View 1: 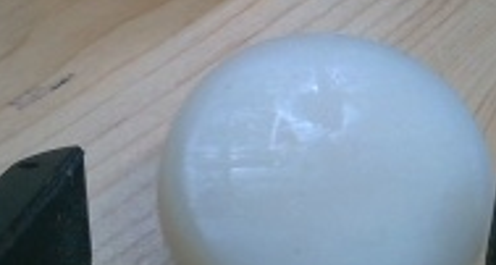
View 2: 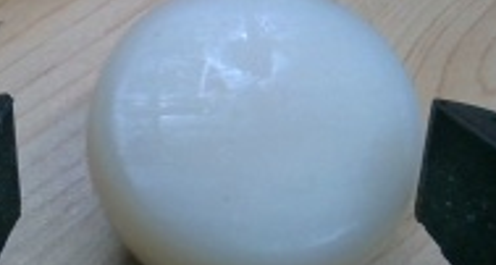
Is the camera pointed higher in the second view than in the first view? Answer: no
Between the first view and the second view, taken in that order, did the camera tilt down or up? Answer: down
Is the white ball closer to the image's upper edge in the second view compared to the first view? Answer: yes
